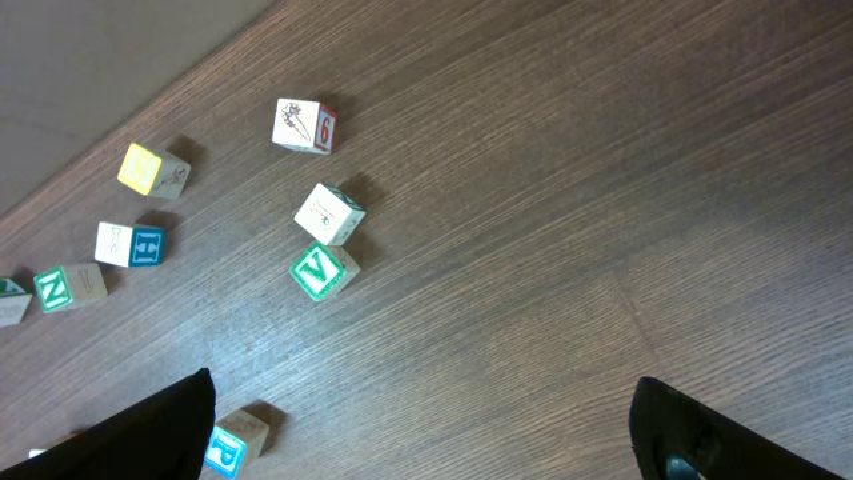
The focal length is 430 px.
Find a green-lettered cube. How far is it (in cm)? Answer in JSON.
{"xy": [324, 268], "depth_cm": 27.9}
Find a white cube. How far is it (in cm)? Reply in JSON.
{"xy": [303, 127], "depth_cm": 28.1}
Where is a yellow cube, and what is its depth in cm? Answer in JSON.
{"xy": [155, 172], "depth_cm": 30.4}
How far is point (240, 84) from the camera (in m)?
0.325
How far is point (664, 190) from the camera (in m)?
0.267
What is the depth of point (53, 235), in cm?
36.1
